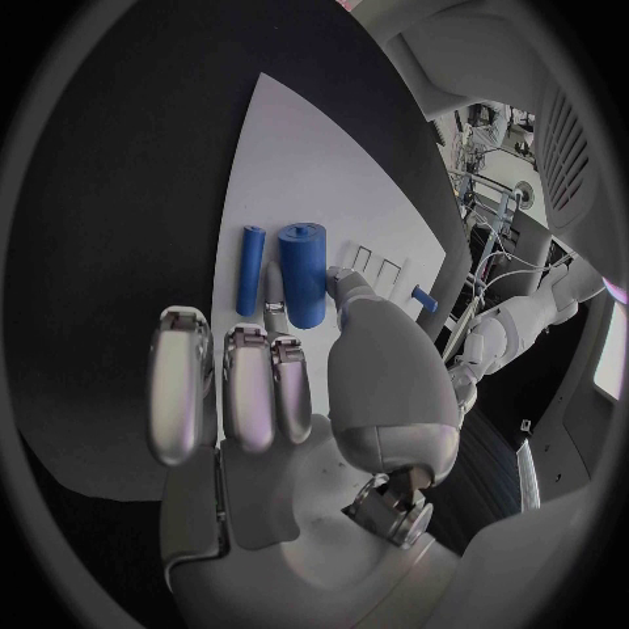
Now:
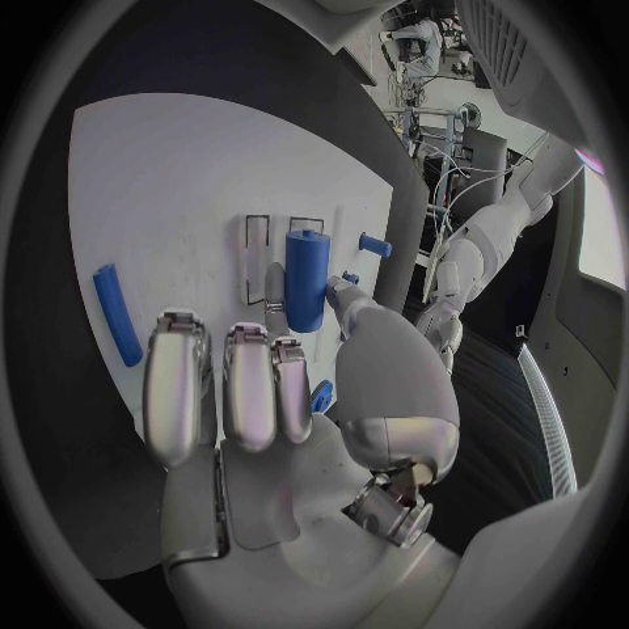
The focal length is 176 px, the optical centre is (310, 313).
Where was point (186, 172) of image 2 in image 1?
[327, 189]
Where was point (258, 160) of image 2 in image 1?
[371, 204]
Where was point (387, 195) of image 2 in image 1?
[440, 258]
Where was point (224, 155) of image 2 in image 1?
[353, 190]
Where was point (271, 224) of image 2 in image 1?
[368, 256]
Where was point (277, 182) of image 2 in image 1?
[376, 225]
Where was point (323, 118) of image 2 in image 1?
[414, 185]
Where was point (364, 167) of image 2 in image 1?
[430, 231]
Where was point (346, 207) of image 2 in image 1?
[411, 260]
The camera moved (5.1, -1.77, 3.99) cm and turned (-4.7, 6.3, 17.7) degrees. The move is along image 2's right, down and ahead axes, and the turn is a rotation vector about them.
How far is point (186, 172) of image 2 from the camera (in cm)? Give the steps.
In image 1: (327, 189)
Lens distortion: too large to triangulate
Depth by eye ≈ 8.0 cm
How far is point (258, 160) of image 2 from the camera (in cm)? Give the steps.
In image 1: (371, 204)
Lens distortion: too large to triangulate
Depth by eye ≈ 11.1 cm
